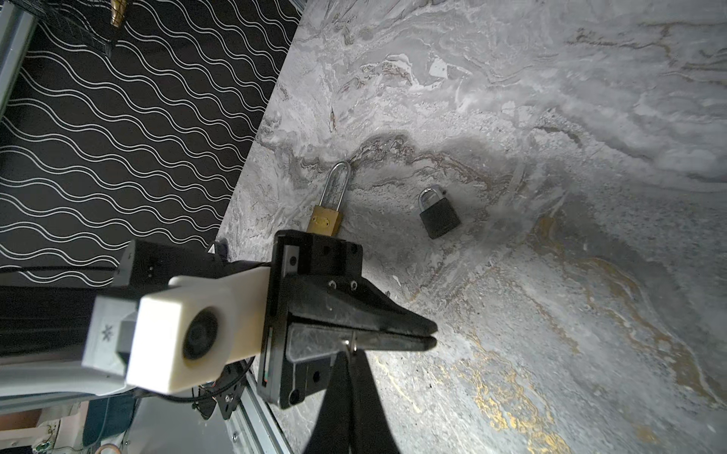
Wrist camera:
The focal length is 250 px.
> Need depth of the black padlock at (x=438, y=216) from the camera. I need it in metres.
0.255 m
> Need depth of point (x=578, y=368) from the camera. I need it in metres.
0.173 m
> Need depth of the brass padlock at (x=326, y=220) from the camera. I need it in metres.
0.361 m
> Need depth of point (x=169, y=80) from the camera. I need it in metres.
0.559 m
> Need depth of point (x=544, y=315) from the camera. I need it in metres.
0.192 m
